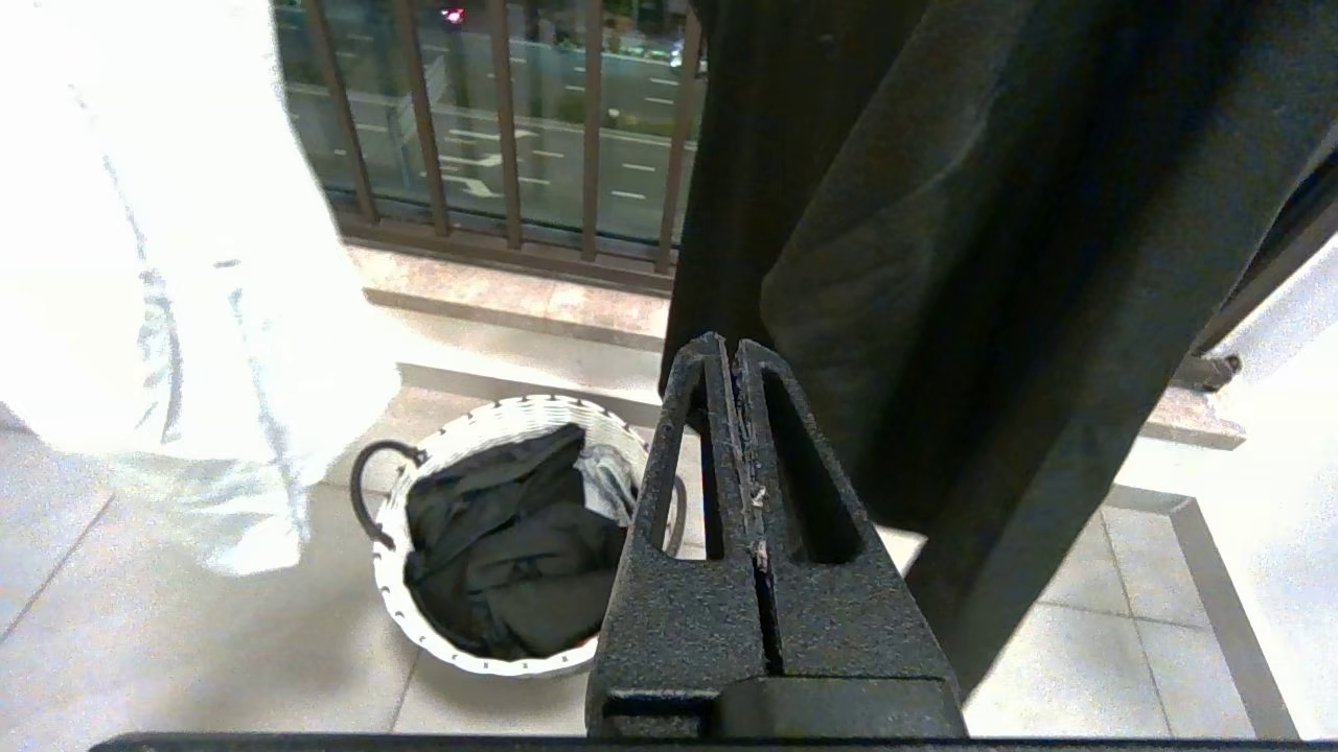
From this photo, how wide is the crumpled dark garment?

25.4 centimetres.

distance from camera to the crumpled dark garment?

82.4 centimetres.

